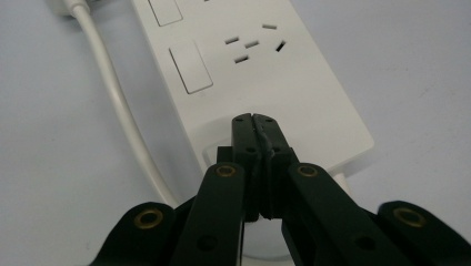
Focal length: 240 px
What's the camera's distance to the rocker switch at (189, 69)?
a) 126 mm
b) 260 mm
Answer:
a)
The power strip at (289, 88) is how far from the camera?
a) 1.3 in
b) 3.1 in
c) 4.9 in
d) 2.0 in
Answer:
c)
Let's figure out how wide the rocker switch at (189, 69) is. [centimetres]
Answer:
1.4 cm
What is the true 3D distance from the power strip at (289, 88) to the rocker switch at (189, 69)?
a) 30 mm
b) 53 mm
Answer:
b)
